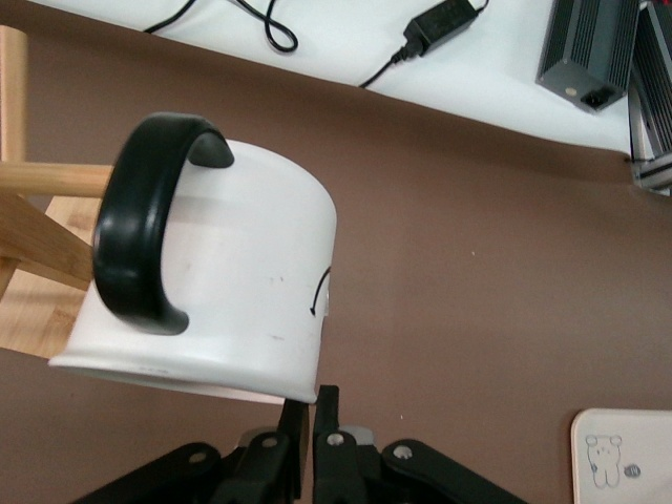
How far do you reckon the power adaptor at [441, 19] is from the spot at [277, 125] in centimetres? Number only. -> 30.2
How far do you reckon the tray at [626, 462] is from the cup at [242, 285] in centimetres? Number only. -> 63.4
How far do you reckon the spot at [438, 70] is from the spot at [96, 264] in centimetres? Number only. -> 60.8
